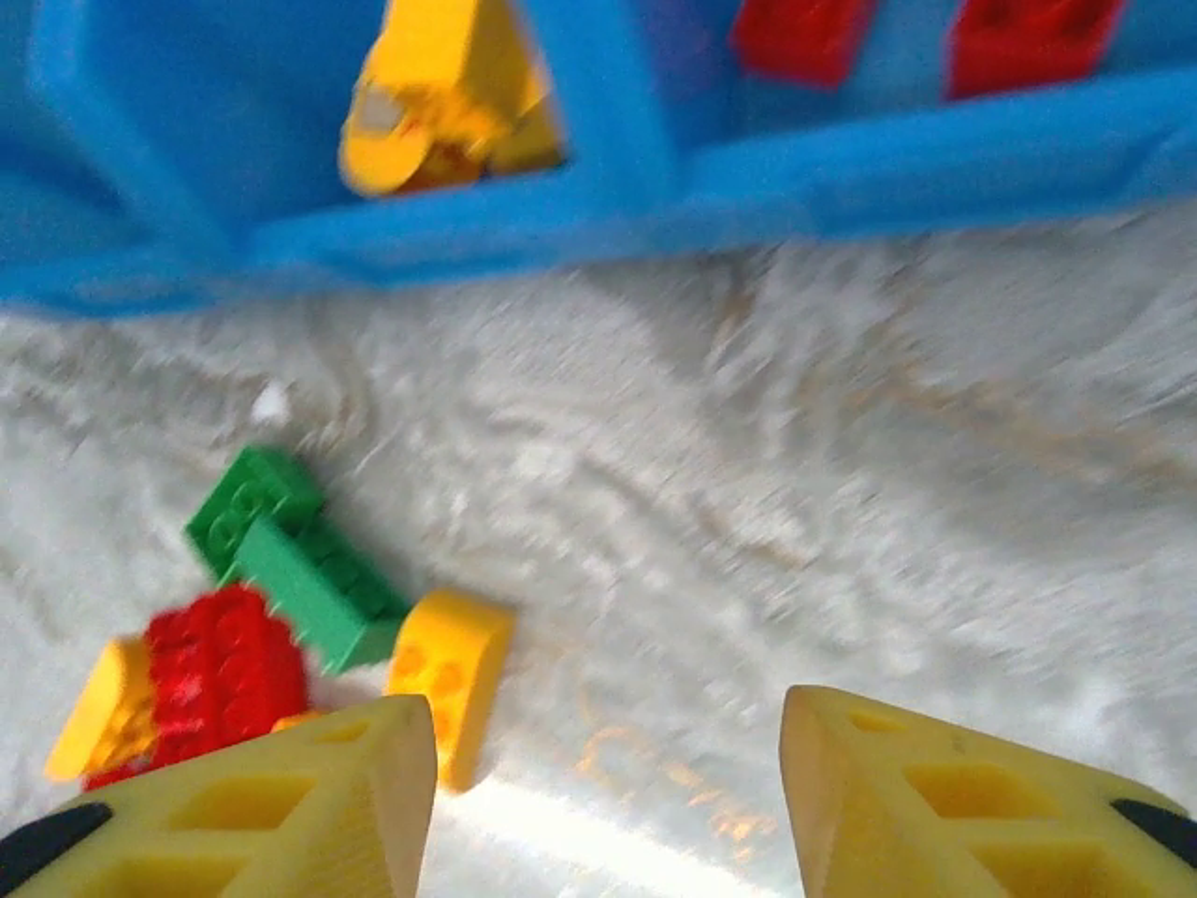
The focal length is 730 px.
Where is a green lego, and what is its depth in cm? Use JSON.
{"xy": [268, 485], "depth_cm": 27.7}
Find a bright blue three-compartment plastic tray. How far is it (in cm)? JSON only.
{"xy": [169, 130], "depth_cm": 22.0}
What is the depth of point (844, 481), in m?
0.212
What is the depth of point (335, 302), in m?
0.299
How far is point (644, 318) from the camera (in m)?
0.243
